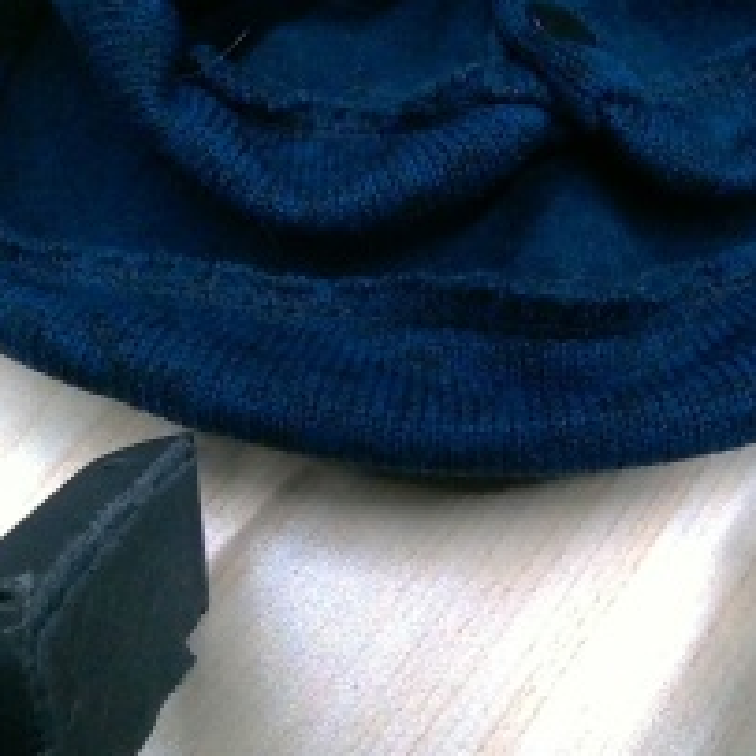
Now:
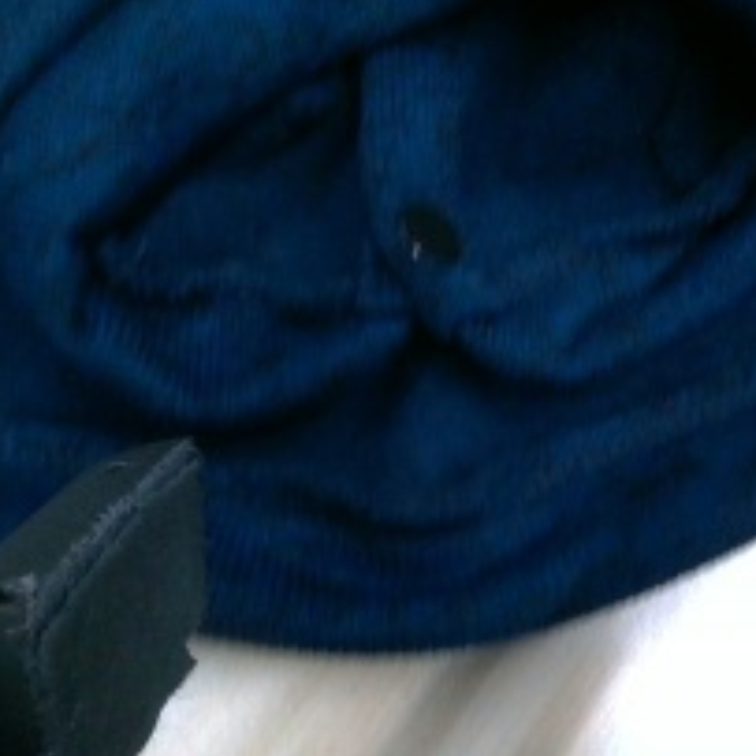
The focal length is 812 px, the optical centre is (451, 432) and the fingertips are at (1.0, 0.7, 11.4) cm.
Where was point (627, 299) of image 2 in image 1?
out of view
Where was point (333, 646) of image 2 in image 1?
[468, 455]
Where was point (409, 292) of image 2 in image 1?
[545, 72]
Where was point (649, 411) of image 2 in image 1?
out of view
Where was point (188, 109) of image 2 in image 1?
out of view
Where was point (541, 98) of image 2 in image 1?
out of view
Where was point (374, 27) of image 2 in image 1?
out of view
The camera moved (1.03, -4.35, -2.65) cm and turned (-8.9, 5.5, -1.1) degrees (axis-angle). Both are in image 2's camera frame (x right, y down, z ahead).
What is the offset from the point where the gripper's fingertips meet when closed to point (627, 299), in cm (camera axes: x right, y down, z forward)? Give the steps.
In image 1: out of view, so can't triangulate
Depth by eye ≈ 14.5 cm
Right of the camera = (x − centre x) × depth ÷ focal length = (627 − 451) × 14.5 ÷ 812 = 3.1 cm
Down from the camera = (y − centre y) × depth ÷ focal length = (299 − 432) × 14.5 ÷ 812 = -2.4 cm
From the fingertips = (right, down, depth) − fingertips = (3.1, -2.4, 14.5) − (1.0, 0.7, 11.4) = (2.1, -3.1, 3.1) cm
Between the fingers? no
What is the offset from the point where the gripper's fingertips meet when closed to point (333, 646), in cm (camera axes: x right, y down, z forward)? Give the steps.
In image 1: (468, 455)
Lens distortion: small
Corrected for the turn = (468, 455) rotated by (8.9, -5.5, 1.1) degrees = (390, 328)
Disparity in y = 328 − 646 = -318 px
Pixels from centre = 328 − 432 = -104 px
Depth = (focal length × move down − pixels from centre × move ahead) ÷ disparity = (812 × (-4.35) − (-104) × (-2.65)) ÷ (-318) = (-3532.2 − 275.6) ÷ (-318) = -3807.8 ÷ (-318) = 12.0 cm
Right of the camera = (x − centre x) × depth ÷ focal length = (333 − 451) × 12.0 ÷ 812 = -1.7 cm
Down from the camera = (y − centre y) × depth ÷ focal length = (646 − 432) × 12.0 ÷ 812 = 3.2 cm
From the fingertips = (right, down, depth) − fingertips = (-1.7, 3.2, 12.0) − (1.0, 0.7, 11.4) = (-2.7, 2.5, 0.6) cm
Between the fingers? no
